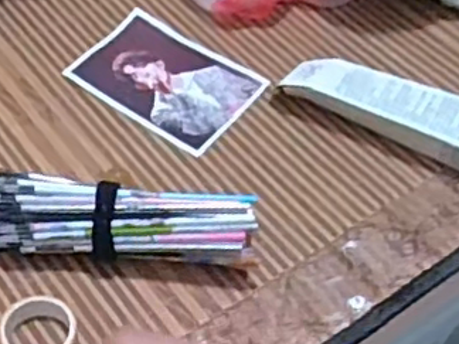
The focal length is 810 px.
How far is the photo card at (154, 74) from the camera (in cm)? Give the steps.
Edges: (99, 41), (236, 122)
Physical size ~ 9.8 cm
Apparent size = sqrt((236 - 99)**2 + (122 - 41)**2) = 159 px
Distance from the camera = focal length * physical size / apparent size = 810 * 9.8 / 159 = 49.9 cm
